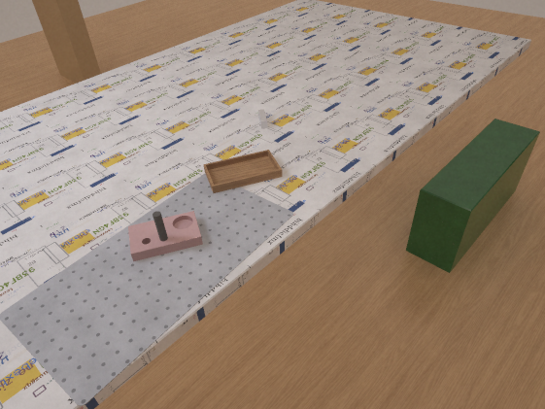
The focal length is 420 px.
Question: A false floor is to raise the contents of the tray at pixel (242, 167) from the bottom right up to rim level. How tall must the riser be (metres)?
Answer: 0.013 m

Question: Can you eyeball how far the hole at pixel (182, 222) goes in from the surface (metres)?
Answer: 0.009 m

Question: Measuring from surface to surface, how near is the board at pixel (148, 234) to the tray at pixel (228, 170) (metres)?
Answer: 0.075 m

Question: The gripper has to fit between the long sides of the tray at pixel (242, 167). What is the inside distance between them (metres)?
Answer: 0.071 m

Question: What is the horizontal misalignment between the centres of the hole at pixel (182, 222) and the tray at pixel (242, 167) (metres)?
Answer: 0.186 m

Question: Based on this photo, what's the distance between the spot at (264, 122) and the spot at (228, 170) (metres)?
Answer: 0.187 m

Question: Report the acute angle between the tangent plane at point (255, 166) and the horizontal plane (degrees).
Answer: 0°

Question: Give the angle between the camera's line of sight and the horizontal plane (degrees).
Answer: 40°

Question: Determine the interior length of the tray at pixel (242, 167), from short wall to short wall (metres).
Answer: 0.133 m

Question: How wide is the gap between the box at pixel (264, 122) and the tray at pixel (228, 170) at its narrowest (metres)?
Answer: 0.120 m

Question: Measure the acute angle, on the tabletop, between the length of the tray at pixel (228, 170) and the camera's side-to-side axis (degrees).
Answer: 19°

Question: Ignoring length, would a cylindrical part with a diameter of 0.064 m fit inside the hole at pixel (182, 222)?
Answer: no

